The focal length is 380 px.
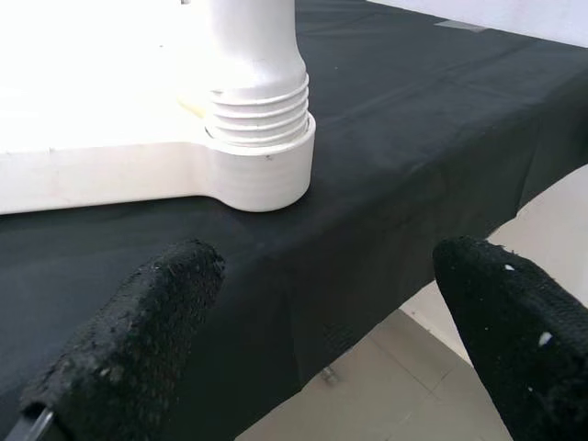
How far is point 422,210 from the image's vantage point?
0.256m

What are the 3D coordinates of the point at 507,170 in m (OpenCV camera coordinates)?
(0.183, -0.044, 0.320)

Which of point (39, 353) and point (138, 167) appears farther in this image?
point (138, 167)

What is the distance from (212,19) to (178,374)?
0.489ft

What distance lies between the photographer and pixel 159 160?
196 millimetres

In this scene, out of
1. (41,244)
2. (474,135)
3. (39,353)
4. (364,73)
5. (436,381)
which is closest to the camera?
(39,353)

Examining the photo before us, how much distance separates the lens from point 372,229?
22.7 centimetres

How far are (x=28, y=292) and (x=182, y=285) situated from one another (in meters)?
0.129

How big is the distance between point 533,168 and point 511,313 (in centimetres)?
34.4

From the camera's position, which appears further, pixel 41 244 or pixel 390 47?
pixel 390 47

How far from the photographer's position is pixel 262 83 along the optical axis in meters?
0.169

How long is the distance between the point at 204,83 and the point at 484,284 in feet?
0.502

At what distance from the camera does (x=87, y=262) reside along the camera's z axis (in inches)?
7.03

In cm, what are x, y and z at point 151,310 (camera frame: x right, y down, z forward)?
(-2.5, 1.6, 6.7)

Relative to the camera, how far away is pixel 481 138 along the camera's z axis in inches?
11.27

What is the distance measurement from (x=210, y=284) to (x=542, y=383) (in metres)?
0.071

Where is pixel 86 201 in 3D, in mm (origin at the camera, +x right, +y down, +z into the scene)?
(-114, -11, 205)

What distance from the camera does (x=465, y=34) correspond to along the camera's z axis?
510 millimetres

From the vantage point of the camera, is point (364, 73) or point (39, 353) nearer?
point (39, 353)

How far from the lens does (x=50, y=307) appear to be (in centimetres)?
15.9

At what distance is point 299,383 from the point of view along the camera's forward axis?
0.234 metres

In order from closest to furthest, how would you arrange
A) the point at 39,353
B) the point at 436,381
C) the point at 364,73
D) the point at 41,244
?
the point at 39,353
the point at 41,244
the point at 364,73
the point at 436,381

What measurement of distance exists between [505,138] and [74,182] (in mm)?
311
